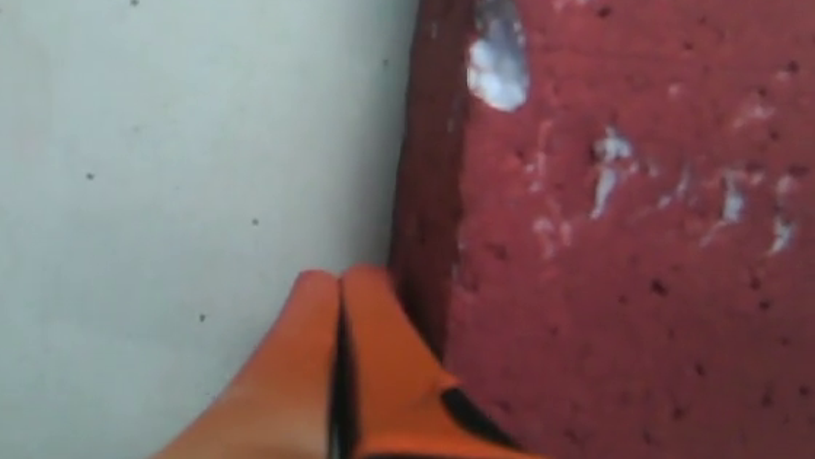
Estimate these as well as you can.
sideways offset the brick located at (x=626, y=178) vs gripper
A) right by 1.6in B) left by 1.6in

A

